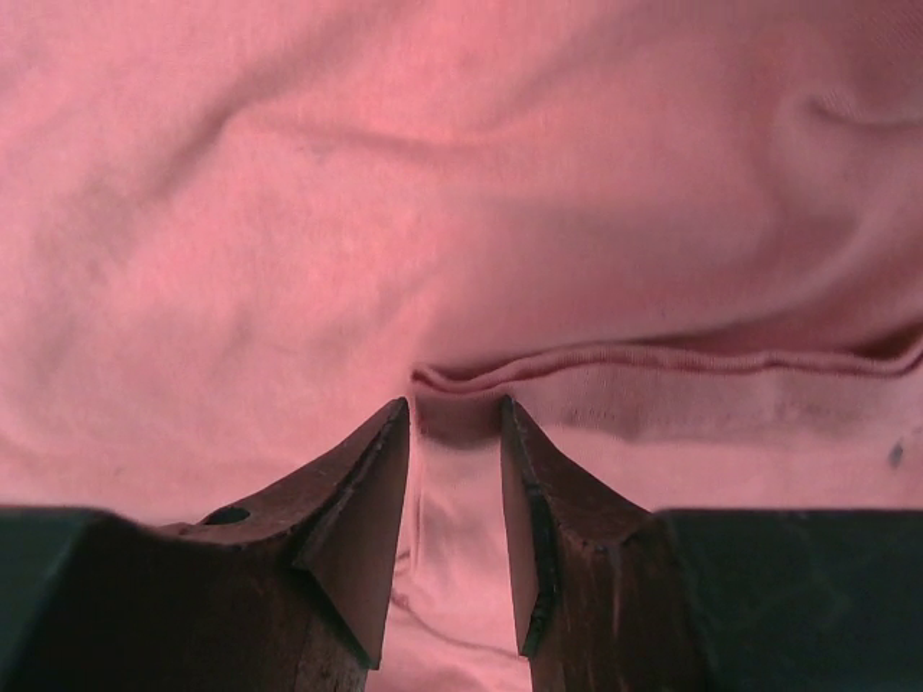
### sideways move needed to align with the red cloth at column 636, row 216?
1.7 inches right to line up with the red cloth.

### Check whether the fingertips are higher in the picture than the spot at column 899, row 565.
Yes.

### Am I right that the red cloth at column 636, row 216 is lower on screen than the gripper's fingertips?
No.

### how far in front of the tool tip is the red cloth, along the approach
That'd be 1.0 inches.

